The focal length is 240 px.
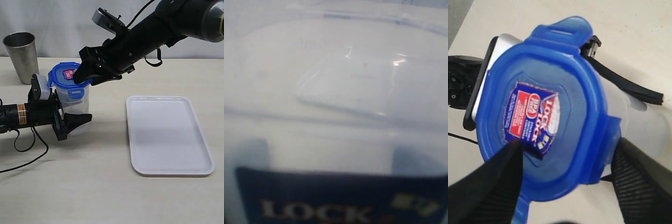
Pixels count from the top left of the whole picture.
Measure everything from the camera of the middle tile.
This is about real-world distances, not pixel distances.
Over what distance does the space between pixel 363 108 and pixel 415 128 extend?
0.06 meters

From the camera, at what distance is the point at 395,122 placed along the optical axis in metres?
0.25

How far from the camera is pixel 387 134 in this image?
0.23 metres

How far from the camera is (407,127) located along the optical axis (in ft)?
0.80

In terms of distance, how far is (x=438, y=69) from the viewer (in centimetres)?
36.4

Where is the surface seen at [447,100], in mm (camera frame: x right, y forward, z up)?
(135, 292, 14)

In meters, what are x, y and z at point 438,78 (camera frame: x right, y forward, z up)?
(0.145, 0.341, 0.048)

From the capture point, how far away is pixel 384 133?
9.26 inches

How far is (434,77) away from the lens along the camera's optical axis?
34.0cm

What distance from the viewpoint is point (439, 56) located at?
40.0cm

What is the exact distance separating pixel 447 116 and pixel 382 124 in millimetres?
78

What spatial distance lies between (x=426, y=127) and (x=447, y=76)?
0.14m

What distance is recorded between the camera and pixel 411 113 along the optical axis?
0.870 ft

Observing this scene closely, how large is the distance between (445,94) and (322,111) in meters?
0.16

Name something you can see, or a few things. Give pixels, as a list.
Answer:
- container (343,92)
